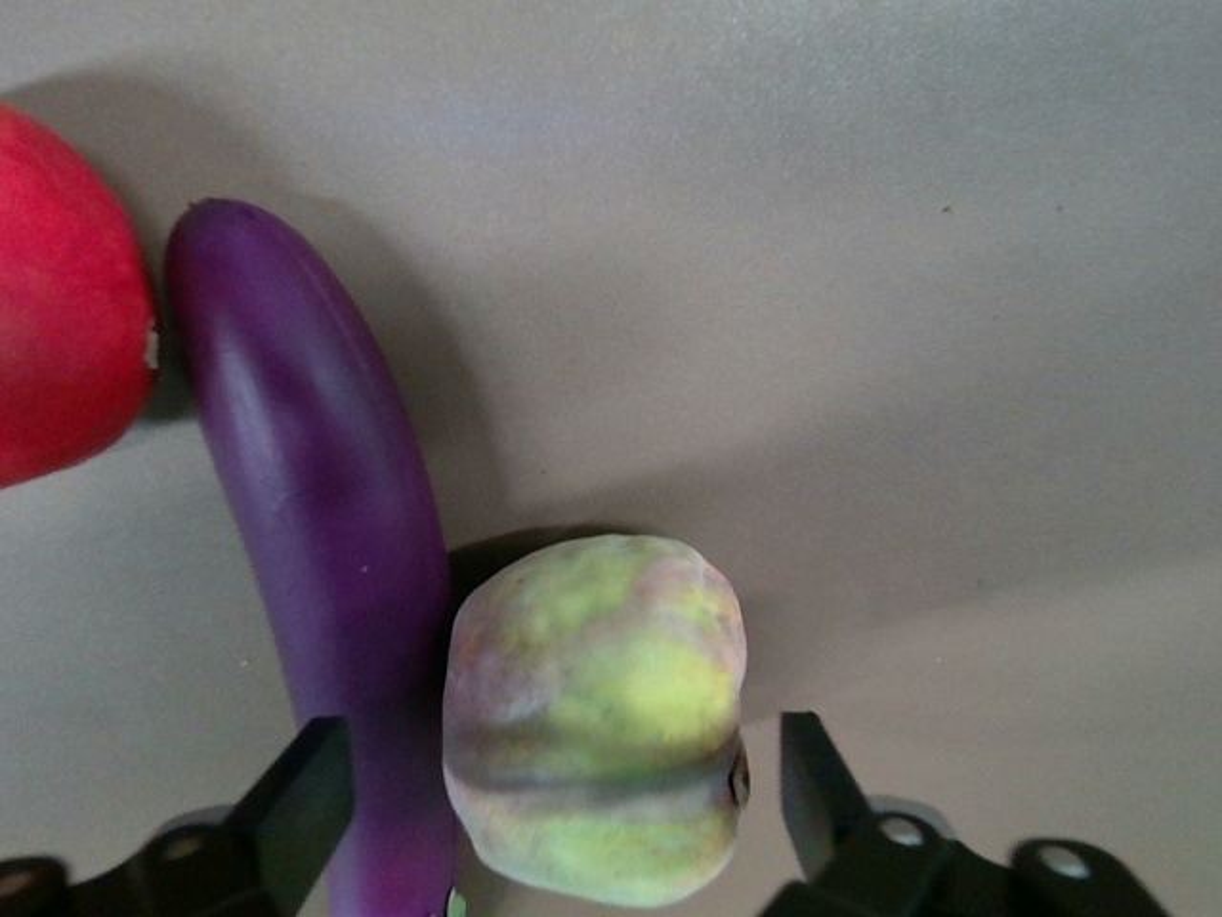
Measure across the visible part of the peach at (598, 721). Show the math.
Actual size ≈ 6.0 cm
Edge pixels: (443, 721), (739, 721)
Size in the image = 739 - 443 = 296 px
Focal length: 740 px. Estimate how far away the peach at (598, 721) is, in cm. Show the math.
Distance from the camera = focal length * actual size / size in the image = 740 * 6.0 / 296 = 15.0 cm
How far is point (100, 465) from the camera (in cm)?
17.4
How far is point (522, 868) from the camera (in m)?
0.144
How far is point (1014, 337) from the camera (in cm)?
17.2
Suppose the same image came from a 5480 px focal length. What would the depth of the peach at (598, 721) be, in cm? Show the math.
Distance from the camera = focal length * actual size / size in the image = 5480 * 6.0 / 296 = 111.1 cm
